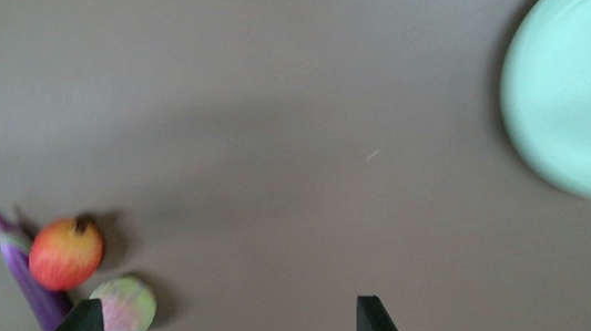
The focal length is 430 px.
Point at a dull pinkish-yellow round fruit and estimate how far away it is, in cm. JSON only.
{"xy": [68, 247], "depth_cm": 45.8}
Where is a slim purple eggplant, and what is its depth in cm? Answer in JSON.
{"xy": [50, 307], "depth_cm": 50.9}
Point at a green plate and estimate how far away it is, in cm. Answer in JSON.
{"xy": [556, 89], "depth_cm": 39.9}
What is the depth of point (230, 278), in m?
0.502
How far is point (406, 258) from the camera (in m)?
0.462
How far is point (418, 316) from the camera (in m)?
0.473
